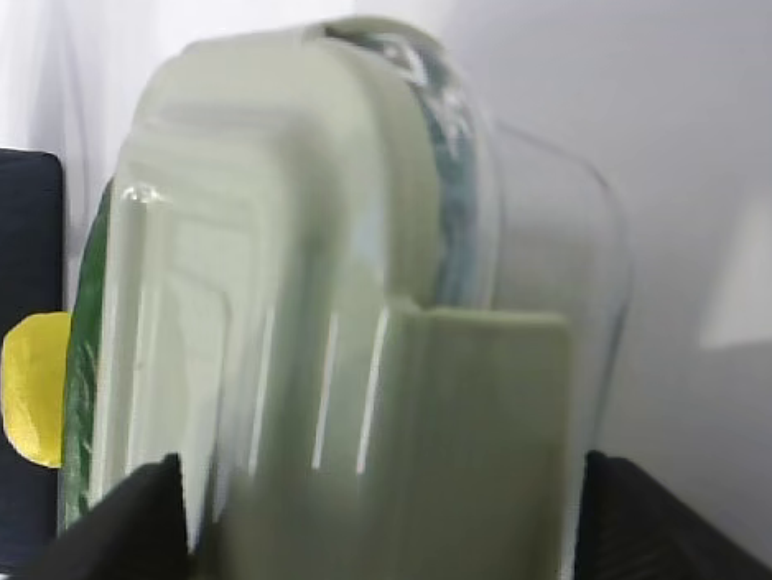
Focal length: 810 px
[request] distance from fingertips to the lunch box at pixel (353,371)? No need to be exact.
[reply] The fingertips are 0.04 m from the lunch box at pixel (353,371).
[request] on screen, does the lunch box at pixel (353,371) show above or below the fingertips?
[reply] The lunch box at pixel (353,371) appears above the fingertips in the image.
